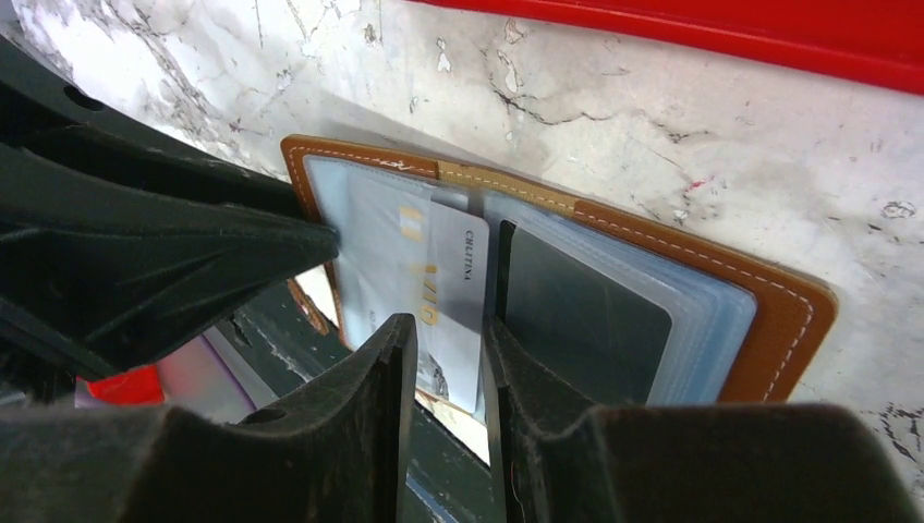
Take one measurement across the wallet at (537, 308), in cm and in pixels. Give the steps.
Real size ~ 14.3 cm
Edge pixels: (338, 241), (788, 394)
Size in the image = sqrt((788 - 338)**2 + (394 - 241)**2) = 475 px
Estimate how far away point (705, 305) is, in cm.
10.3
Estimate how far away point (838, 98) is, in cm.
8.0
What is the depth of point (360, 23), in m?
0.145
